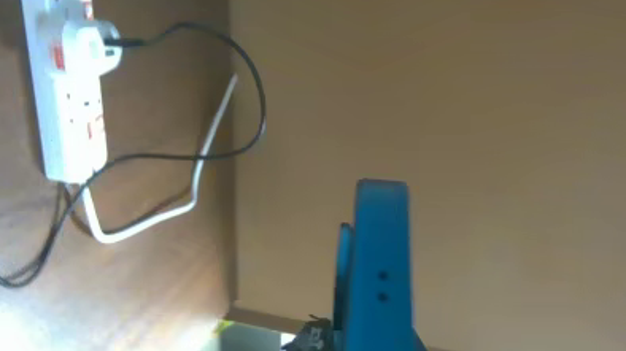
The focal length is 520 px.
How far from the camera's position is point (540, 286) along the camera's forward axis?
2.630ft

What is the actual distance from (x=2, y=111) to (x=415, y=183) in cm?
56.0

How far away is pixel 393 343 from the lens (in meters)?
0.079

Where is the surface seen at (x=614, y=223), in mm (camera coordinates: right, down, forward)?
(454, 72, 732)

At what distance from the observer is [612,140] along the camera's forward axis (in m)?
0.698

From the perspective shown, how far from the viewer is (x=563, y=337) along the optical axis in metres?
0.818

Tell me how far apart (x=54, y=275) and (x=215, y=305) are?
41.0 centimetres

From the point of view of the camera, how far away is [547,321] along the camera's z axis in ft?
2.684

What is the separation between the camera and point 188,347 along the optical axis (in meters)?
0.838

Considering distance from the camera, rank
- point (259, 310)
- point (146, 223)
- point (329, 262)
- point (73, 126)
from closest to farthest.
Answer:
1. point (73, 126)
2. point (146, 223)
3. point (329, 262)
4. point (259, 310)

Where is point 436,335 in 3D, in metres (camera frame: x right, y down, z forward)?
(0.219, 0.284, 0.897)

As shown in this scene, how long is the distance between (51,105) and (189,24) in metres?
0.235

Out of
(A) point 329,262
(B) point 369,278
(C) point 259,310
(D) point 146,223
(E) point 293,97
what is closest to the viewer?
(B) point 369,278

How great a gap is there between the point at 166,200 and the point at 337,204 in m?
0.284

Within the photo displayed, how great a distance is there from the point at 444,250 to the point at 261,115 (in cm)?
36.7

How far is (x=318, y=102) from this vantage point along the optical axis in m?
0.831

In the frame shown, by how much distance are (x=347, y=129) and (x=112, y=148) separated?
363 millimetres

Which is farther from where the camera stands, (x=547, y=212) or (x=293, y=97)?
(x=293, y=97)

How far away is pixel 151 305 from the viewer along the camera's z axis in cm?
72.3

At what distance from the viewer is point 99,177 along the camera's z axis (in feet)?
1.922

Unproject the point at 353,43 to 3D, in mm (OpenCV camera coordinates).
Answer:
(64, -201, 783)

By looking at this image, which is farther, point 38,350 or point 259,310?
point 259,310

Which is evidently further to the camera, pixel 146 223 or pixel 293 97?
pixel 293 97
